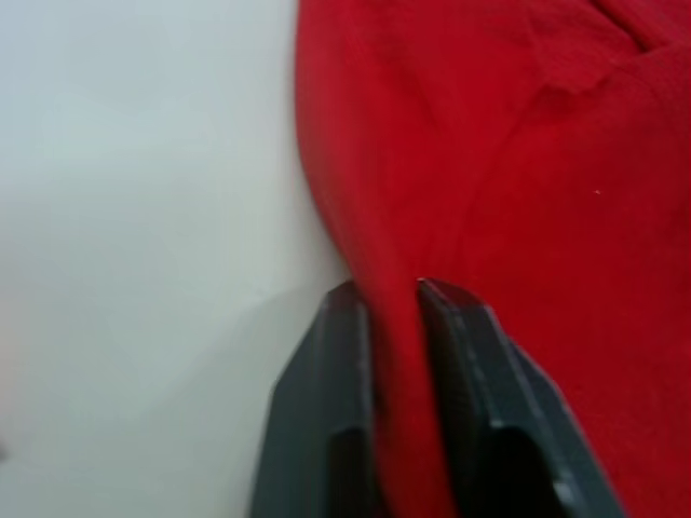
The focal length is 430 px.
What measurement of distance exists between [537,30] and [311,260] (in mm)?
117

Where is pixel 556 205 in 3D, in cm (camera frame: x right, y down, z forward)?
(5.9, -1.5, 11.8)

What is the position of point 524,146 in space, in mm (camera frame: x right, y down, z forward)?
(53, -33, 125)

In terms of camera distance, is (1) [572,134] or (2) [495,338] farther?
(1) [572,134]

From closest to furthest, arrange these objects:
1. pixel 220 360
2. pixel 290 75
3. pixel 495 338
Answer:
1. pixel 495 338
2. pixel 220 360
3. pixel 290 75

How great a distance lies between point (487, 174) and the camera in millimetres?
116

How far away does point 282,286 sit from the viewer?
0.102m

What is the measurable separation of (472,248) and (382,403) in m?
0.054

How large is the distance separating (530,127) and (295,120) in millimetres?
71

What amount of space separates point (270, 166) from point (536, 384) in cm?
8.2

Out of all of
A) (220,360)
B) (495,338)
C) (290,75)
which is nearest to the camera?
(495,338)

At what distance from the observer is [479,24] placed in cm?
14.0

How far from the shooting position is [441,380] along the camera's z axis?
2.62 inches

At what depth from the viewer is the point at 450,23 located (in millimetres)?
137

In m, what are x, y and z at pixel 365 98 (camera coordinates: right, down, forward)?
(0.005, -0.044, 0.117)

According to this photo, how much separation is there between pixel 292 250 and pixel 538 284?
0.062m

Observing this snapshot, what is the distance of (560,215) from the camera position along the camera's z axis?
0.384 ft

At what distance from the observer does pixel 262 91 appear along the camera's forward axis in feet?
0.409

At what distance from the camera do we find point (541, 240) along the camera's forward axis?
11.2 centimetres

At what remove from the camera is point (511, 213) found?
114 millimetres

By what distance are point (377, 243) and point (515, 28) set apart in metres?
0.109

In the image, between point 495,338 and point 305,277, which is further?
point 305,277
